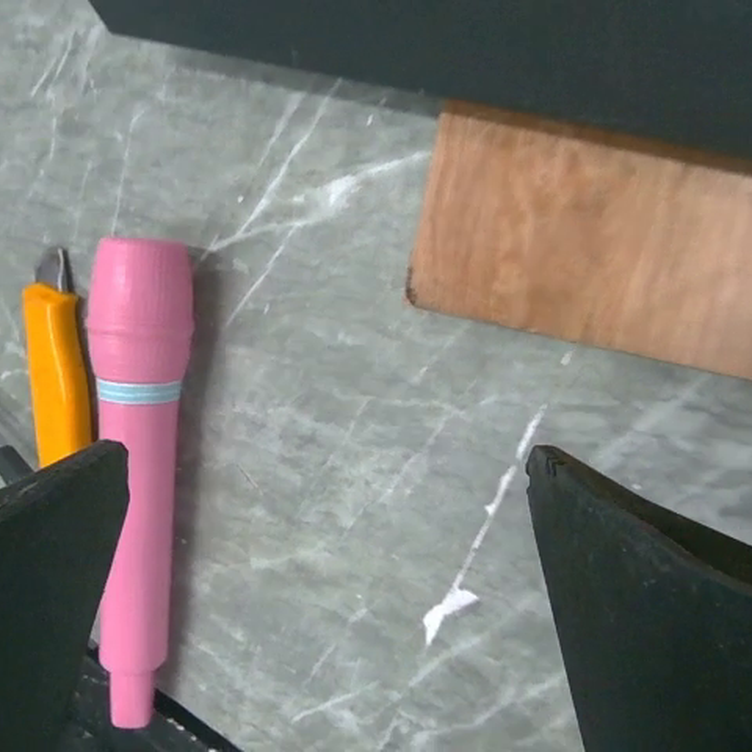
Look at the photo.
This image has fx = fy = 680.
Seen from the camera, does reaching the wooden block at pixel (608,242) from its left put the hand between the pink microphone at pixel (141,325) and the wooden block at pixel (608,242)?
Yes.
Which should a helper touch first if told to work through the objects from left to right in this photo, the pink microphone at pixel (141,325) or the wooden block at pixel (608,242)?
The pink microphone.
